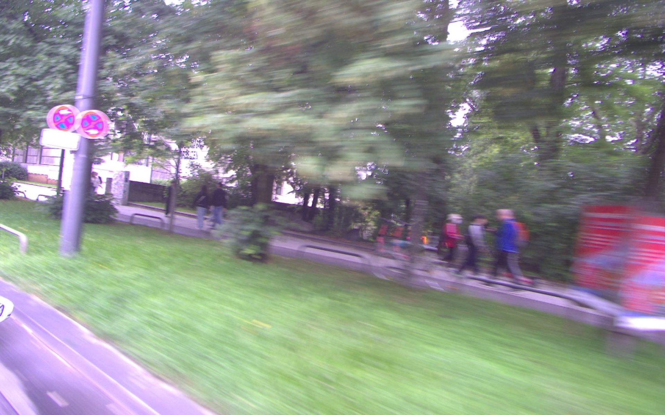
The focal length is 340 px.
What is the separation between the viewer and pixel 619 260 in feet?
12.7

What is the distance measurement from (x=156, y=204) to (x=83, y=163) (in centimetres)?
1743

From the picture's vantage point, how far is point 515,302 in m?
6.41

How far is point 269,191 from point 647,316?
19.4 ft

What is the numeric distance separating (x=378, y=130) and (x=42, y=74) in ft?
25.5

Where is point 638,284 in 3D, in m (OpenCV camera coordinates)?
(3.31, 0.71, 3.71)

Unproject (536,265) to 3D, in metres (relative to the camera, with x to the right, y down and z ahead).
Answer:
(7.52, 1.74, 12.71)

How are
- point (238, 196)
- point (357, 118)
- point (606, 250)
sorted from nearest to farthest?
point (357, 118)
point (606, 250)
point (238, 196)

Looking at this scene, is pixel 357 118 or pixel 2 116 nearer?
pixel 357 118

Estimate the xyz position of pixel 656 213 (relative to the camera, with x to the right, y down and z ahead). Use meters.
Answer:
(3.58, -0.03, 3.81)

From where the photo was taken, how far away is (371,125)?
10.2 feet

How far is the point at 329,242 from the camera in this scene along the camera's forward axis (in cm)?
1323

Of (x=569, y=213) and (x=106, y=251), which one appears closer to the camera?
(x=106, y=251)

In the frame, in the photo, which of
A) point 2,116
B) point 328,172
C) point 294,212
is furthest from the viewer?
point 294,212

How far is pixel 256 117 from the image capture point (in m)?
3.34

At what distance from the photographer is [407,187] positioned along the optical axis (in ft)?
37.6

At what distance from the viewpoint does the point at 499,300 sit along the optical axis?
6608mm

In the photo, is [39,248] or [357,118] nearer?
[357,118]

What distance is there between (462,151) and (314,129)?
66.4 inches

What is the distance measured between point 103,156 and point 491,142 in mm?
7908

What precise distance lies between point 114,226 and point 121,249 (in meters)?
4.69

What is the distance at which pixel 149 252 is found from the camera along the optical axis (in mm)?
6536

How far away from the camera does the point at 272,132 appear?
3.31 metres
